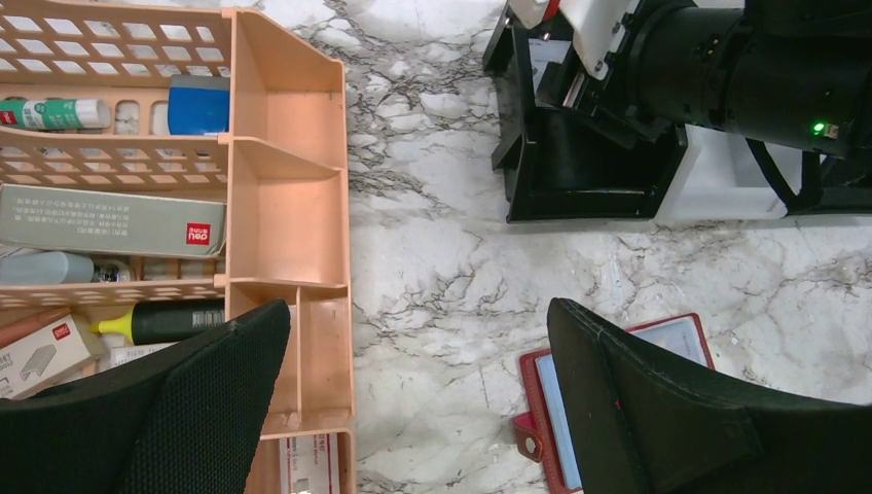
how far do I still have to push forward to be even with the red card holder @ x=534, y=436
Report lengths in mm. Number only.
17
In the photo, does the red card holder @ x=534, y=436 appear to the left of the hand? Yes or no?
no
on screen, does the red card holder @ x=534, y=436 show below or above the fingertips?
below
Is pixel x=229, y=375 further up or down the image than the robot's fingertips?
down
